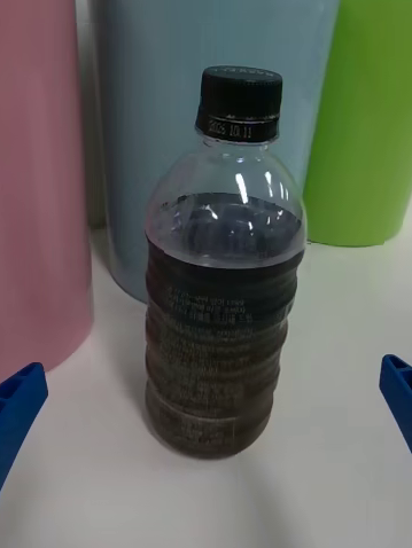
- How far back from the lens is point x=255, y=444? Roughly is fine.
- Its depth is about 24 cm.
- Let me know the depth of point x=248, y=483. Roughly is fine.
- I'd estimate 23 cm.
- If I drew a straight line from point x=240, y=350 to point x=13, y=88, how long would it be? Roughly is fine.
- Roughly 15 cm.
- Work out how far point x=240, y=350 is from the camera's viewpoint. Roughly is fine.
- About 19 cm.
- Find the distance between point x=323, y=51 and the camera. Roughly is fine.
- Maybe 26 cm.
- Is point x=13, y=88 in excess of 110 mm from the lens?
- yes
